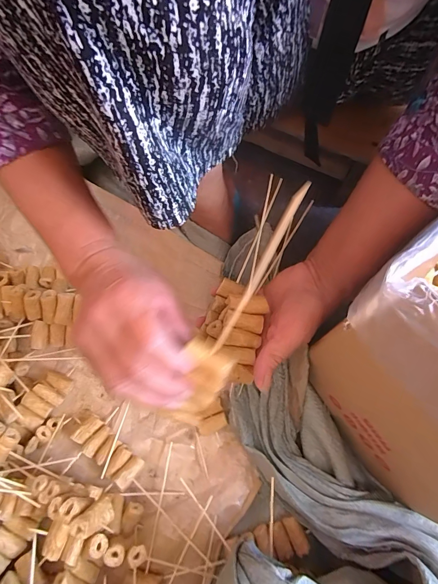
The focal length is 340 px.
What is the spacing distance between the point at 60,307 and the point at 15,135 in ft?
0.707

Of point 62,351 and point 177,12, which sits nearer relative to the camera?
point 177,12

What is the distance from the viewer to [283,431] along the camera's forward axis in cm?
40.4

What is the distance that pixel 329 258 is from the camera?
1.016ft

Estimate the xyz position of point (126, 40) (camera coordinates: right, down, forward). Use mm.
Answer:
(-39, -106, 141)

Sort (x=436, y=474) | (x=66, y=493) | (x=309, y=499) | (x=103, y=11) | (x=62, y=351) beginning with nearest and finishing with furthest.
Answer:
(x=103, y=11) < (x=436, y=474) < (x=66, y=493) < (x=309, y=499) < (x=62, y=351)

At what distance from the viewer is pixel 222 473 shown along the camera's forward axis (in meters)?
0.419

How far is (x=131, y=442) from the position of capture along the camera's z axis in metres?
0.432

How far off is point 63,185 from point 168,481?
36.3cm

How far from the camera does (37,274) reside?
47.1 centimetres

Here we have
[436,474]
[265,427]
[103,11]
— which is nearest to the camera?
[103,11]

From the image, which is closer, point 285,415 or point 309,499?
point 309,499

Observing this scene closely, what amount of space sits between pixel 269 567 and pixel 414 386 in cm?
20.8

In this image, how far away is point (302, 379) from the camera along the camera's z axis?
14.98 inches

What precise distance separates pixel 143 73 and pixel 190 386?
7.63 inches

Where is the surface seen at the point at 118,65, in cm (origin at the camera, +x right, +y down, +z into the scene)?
(-4.6, -10.3, 15.3)

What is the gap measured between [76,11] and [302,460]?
1.417 ft

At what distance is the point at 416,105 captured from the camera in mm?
275

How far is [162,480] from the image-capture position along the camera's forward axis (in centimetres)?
42.3

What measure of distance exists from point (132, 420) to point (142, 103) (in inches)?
15.29

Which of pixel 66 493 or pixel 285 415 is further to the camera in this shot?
pixel 285 415

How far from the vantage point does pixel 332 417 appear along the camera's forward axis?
39.9cm

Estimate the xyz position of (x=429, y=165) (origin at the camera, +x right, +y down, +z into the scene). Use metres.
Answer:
(0.162, -0.097, 0.259)
